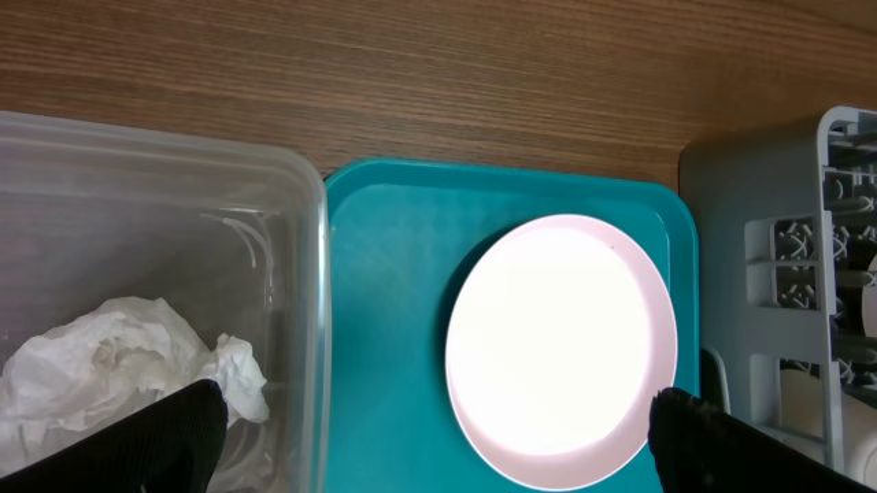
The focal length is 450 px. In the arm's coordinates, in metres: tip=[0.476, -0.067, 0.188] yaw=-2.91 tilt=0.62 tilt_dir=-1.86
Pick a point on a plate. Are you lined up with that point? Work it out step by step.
Plate: pixel (562, 343)
Where the gripper would land if lowered vertically: (333, 323)
Offset right in the picture: about 0.163 m
Offset up in the picture: about -0.018 m
Picture right, in the arm's axes = (cos(yaw), sin(yaw)) = (cos(-2.91), sin(-2.91)) = (-0.973, -0.230)
Picture up, in the arm's axes = (-sin(yaw), cos(yaw)) = (0.230, -0.973)
Move = offset right * picture right + offset up * picture up = 0.163 * (-0.973, -0.230) + (-0.018) * (0.230, -0.973) = (-0.163, -0.020) m
New position = tip + move = (0.476, -0.067) + (-0.163, -0.020) = (0.313, -0.087) m
Distance to move = sqrt((-0.163)^2 + (-0.020)^2) = 0.164 m
Lined up (within 0.02 m)? 0.164 >= 0.02, so no
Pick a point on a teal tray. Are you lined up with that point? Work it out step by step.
Teal tray: pixel (421, 214)
Where the gripper would land if lowered vertically: (333, 323)
Offset right in the picture: about 0.056 m
Offset up in the picture: about 0.071 m
Picture right, in the arm's axes = (cos(yaw), sin(yaw)) = (cos(-2.91), sin(-2.91)) = (-0.973, -0.230)
Picture up, in the arm's axes = (-sin(yaw), cos(yaw)) = (0.230, -0.973)
Move = offset right * picture right + offset up * picture up = 0.056 * (-0.973, -0.230) + 0.071 * (0.230, -0.973) = (-0.038, -0.082) m
New position = tip + move = (0.476, -0.067) + (-0.038, -0.082) = (0.438, -0.149) m
Distance to move = sqrt((-0.038)^2 + (-0.082)^2) = 0.090 m
Lined up (within 0.02 m)? 0.090 >= 0.02, so no
